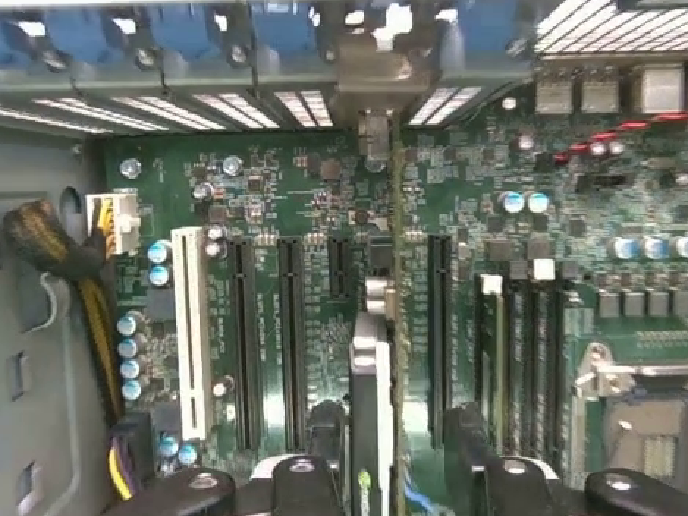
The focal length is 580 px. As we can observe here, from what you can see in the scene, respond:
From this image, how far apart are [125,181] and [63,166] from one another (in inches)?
1.01

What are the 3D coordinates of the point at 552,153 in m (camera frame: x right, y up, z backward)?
(0.085, 0.043, -0.231)

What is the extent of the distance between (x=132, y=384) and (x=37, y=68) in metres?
0.149

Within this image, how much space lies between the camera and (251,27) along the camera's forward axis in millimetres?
123

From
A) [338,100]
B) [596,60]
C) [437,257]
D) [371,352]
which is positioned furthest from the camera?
[437,257]

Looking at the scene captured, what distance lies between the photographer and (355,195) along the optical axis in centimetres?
23.7

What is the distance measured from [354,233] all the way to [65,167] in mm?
114

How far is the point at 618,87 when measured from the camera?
0.217m

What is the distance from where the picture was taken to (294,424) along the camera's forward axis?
24.7cm

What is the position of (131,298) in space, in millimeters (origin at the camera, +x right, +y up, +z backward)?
(-89, -17, -244)

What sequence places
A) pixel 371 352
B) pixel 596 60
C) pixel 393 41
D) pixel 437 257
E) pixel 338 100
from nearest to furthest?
pixel 393 41 → pixel 338 100 → pixel 371 352 → pixel 596 60 → pixel 437 257

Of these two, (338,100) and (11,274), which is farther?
(11,274)

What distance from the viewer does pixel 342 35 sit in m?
0.124

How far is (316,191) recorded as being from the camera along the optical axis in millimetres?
238

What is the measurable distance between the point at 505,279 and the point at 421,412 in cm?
6.7

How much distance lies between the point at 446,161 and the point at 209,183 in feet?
0.320

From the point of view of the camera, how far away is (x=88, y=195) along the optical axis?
0.769 ft

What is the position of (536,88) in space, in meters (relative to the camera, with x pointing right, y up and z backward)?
(0.074, 0.065, -0.217)

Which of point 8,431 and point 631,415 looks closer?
point 8,431

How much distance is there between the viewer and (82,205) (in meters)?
0.231

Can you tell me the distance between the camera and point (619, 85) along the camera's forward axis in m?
0.216

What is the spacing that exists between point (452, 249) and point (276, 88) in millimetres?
125

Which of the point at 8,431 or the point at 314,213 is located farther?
the point at 314,213
